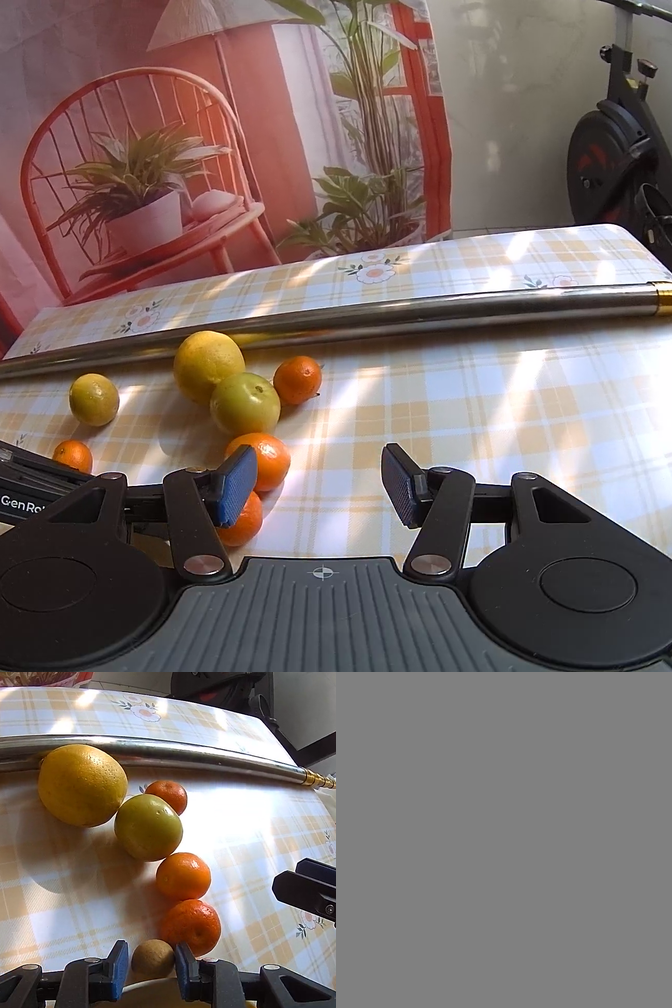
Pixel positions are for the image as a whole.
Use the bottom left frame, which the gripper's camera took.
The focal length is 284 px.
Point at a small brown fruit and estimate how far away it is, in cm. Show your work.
Pixel: (152, 957)
Edges: (152, 939), (152, 979)
Apparent size = 979 - 939 = 40 px
True size ≈ 2.2 cm
Depth = focal length × true size / apparent size = 284 × 2.2 / 40 = 15.6 cm
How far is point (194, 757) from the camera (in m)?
0.262
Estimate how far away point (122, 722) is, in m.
0.278
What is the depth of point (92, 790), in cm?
16.4
